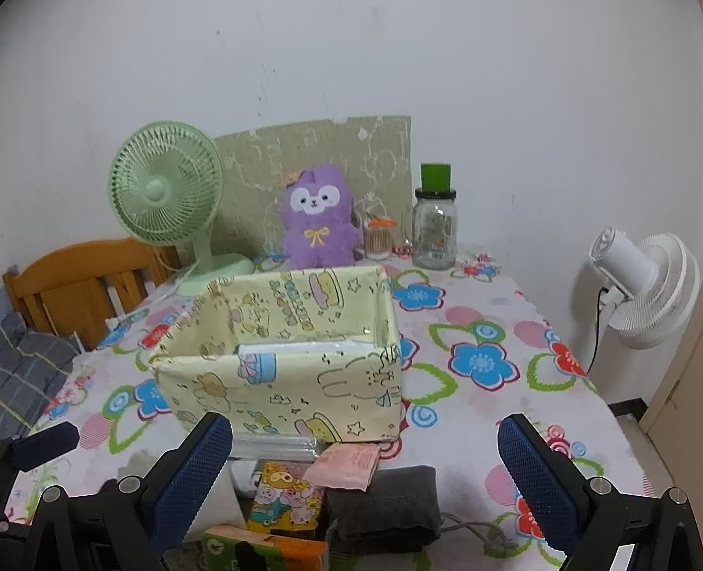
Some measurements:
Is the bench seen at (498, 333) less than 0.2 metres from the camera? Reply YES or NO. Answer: NO
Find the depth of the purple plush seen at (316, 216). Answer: 0.556 metres
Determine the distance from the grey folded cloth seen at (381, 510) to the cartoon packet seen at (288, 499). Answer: 0.067 metres
